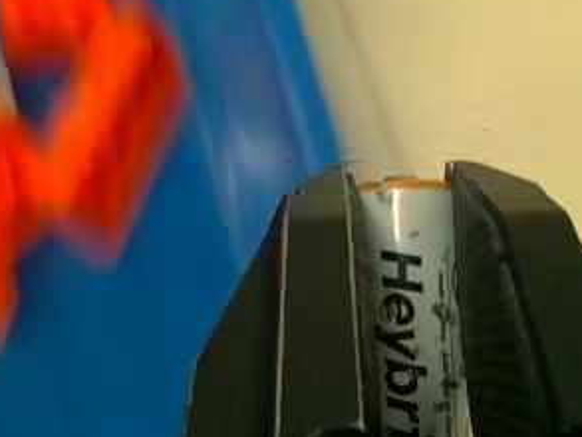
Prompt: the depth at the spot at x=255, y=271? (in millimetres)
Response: Looks like 76 millimetres.

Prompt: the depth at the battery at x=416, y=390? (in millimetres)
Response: Looks like 86 millimetres.

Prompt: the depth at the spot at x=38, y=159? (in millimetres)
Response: Looks like 201 millimetres.

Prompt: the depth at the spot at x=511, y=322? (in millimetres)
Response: Looks like 69 millimetres.

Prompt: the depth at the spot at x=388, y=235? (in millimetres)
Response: Looks like 89 millimetres.

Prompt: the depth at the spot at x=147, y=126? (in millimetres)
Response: Looks like 221 millimetres.

